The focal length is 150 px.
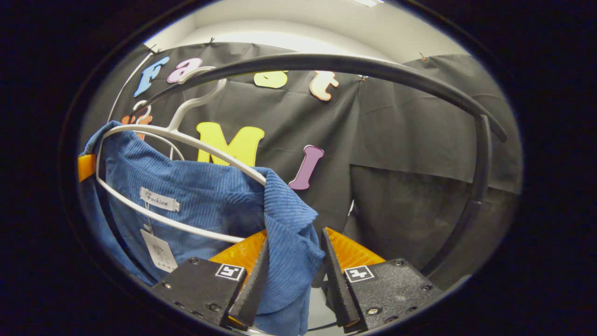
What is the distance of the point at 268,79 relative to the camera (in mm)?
619

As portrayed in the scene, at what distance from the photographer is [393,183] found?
1.973 feet

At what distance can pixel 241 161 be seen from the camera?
2.282ft

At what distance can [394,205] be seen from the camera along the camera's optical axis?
0.58 metres

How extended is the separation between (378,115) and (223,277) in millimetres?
930

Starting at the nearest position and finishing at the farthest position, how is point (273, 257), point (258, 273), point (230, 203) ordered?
point (258, 273) < point (273, 257) < point (230, 203)

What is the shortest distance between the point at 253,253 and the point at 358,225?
835 millimetres

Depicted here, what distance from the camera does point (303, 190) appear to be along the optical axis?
810mm

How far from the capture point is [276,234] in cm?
12.3

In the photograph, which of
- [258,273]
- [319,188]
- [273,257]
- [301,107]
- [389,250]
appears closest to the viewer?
[258,273]

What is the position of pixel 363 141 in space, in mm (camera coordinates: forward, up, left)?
(783, 266, -395)

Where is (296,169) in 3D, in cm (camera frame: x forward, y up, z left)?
(76.4, 7.5, -1.4)

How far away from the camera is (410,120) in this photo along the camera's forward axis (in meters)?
0.49

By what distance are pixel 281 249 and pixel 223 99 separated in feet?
2.59

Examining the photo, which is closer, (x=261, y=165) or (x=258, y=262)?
(x=258, y=262)

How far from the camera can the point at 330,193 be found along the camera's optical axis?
0.86 metres

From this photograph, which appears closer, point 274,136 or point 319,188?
point 274,136

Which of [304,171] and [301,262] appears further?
[304,171]

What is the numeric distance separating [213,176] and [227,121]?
2.001 feet

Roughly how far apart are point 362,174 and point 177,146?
3.269 ft

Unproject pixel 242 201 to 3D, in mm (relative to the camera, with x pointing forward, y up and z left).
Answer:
(167, -24, 58)

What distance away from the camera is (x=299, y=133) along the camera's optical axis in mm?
736

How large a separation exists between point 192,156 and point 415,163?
1.02 metres
